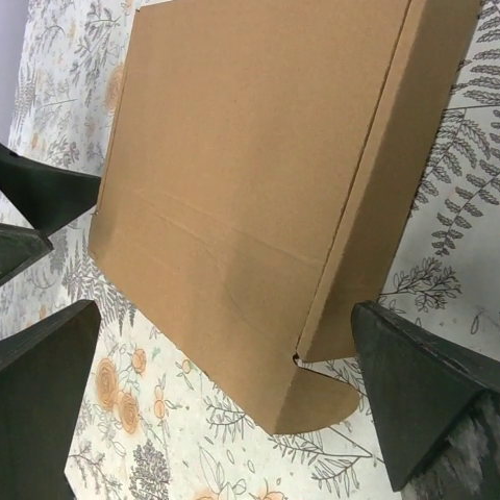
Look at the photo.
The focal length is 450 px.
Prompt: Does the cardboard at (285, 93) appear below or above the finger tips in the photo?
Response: above

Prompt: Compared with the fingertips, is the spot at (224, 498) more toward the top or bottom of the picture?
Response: bottom

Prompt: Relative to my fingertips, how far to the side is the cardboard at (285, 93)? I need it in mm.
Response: 23 millimetres right

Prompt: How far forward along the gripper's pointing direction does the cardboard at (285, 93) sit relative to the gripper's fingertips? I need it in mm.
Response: 73 millimetres

